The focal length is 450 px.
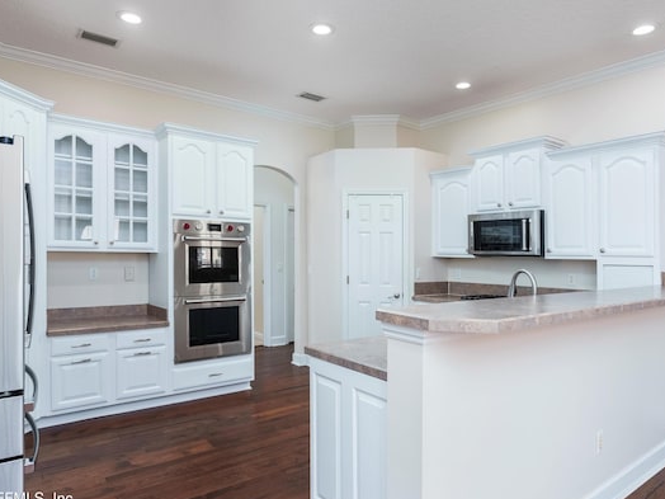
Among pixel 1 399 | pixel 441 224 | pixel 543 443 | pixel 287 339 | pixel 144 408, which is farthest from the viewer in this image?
pixel 287 339

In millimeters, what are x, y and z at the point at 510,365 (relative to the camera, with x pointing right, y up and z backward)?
(746, -483, -1887)

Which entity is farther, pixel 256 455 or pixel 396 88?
pixel 396 88

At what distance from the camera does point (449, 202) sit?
4.98m

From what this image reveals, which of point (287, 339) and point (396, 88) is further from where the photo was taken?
point (287, 339)

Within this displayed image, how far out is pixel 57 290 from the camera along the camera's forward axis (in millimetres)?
3994

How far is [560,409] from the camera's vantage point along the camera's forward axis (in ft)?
7.03

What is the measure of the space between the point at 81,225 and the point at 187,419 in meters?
1.88

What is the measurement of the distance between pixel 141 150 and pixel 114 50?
0.86m

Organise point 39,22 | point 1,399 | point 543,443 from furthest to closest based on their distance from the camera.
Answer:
point 39,22
point 543,443
point 1,399

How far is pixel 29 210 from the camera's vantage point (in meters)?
2.24

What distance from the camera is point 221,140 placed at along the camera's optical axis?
4415 millimetres

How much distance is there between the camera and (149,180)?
4.25 metres

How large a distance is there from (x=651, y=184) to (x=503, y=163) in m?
1.31

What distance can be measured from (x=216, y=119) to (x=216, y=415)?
2990 millimetres

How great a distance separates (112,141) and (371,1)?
8.29 feet

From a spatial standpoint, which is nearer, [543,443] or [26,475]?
[543,443]

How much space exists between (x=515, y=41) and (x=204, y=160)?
9.37 ft

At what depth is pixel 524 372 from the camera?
6.39 ft

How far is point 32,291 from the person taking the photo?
7.69 feet

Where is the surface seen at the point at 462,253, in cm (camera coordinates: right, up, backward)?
(140, -4, -486)

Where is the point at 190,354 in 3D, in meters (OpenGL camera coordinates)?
(-1.30, -0.97, -4.19)

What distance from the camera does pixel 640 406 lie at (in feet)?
8.85
